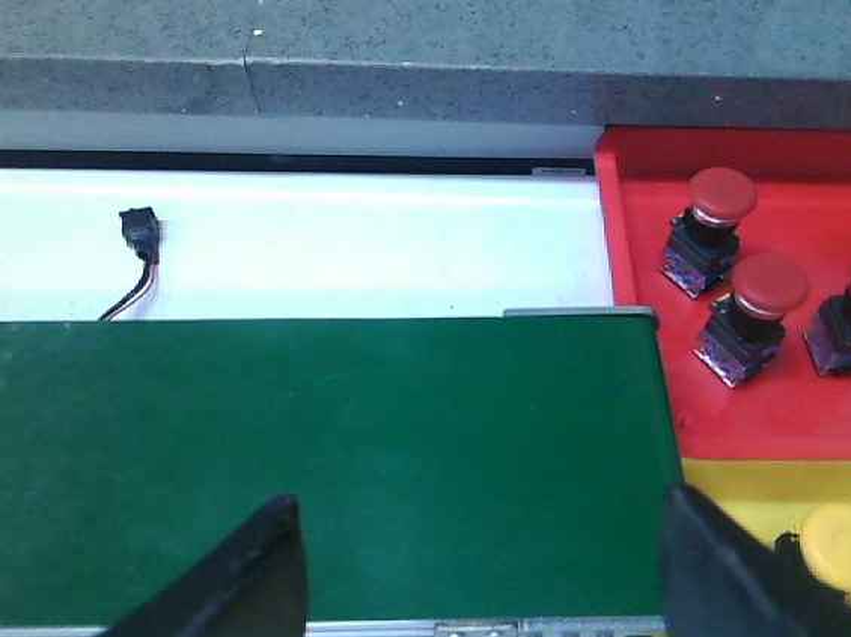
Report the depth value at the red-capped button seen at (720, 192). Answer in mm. 409 mm
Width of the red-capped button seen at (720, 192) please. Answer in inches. 1.4 in
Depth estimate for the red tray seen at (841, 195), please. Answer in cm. 51.5 cm
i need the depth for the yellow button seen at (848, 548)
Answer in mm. 300 mm
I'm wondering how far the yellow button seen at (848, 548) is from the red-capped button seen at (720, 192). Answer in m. 0.199 m
